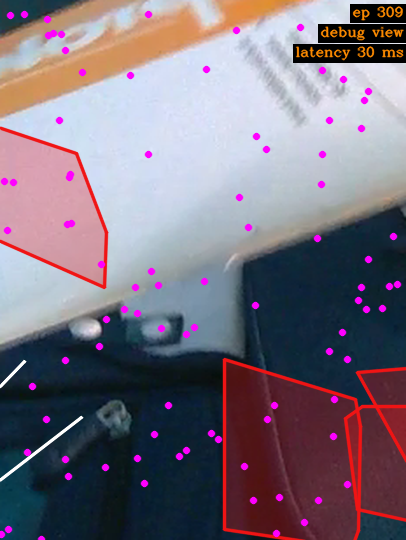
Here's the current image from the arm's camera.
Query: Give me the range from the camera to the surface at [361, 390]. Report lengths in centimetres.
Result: 26.8
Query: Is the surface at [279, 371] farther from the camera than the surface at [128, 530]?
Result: yes
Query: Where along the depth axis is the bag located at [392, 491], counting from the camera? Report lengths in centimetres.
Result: 22.5
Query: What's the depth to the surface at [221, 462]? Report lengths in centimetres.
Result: 25.2
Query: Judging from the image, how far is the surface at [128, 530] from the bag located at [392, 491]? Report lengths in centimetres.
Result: 8.7
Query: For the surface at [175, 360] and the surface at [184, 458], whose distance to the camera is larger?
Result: surface at [175, 360]
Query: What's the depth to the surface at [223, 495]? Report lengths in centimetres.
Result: 23.9
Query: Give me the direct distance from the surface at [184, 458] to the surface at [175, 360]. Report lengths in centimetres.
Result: 5.6
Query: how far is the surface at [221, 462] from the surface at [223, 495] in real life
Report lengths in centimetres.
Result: 1.5
